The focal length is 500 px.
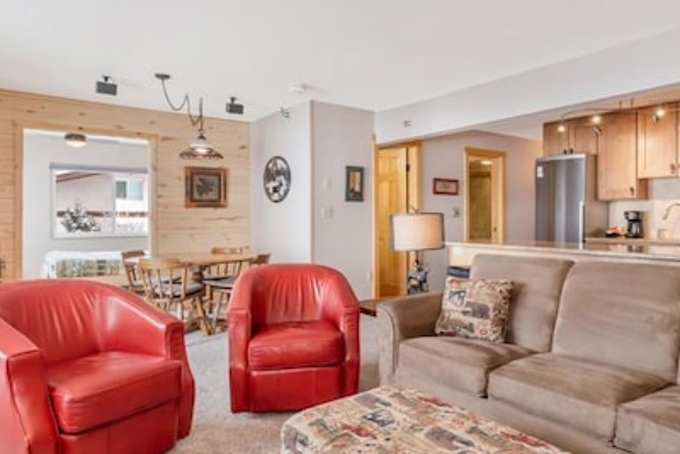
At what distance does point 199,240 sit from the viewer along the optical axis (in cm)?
674

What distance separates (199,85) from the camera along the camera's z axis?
5145 mm

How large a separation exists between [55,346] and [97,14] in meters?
2.07

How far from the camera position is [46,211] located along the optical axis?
28.4 feet

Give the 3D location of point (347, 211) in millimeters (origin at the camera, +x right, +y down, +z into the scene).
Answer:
(116, -186, 5930)

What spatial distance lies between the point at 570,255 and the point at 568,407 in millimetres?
1903

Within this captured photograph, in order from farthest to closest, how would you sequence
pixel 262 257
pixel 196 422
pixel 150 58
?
pixel 262 257 → pixel 150 58 → pixel 196 422

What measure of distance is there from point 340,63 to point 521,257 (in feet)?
7.67

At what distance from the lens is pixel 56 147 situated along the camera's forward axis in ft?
28.4

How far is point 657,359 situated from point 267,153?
533cm

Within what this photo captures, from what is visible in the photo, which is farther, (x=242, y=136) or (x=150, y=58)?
(x=242, y=136)

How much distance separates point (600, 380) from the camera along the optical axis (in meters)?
1.91

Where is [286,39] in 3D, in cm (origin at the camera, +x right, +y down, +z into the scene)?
(-38, -138, 368)

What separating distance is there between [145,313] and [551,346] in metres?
2.09

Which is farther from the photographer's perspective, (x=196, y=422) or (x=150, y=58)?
(x=150, y=58)

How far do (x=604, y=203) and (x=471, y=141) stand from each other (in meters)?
1.89

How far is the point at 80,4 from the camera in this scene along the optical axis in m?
3.14

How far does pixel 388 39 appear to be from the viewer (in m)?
3.62

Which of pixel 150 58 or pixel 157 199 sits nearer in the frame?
pixel 150 58

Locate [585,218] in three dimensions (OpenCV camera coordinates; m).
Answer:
(2.89, -0.10, 5.54)

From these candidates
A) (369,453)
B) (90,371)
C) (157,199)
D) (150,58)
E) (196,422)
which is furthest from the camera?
(157,199)

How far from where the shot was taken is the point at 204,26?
136 inches

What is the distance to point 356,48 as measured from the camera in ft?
12.5
